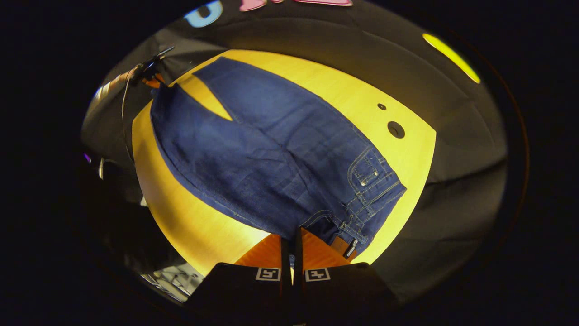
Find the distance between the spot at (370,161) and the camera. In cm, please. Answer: 22.9 centimetres from the camera.
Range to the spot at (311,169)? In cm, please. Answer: Approximately 22.6 centimetres.
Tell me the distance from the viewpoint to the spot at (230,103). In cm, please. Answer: I'd estimate 30.1 centimetres.
